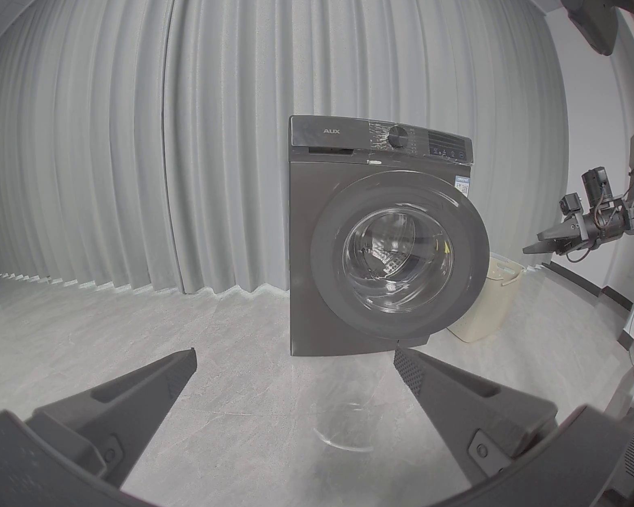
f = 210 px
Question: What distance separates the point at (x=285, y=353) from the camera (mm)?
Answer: 807 millimeters

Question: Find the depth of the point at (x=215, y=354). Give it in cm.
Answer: 75.1 centimeters

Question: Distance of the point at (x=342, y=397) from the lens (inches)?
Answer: 25.0 inches

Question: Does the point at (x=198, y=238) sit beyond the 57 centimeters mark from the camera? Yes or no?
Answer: yes

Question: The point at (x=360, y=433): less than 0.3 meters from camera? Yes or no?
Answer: no

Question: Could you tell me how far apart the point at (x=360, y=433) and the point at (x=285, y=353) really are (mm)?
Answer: 417 millimeters

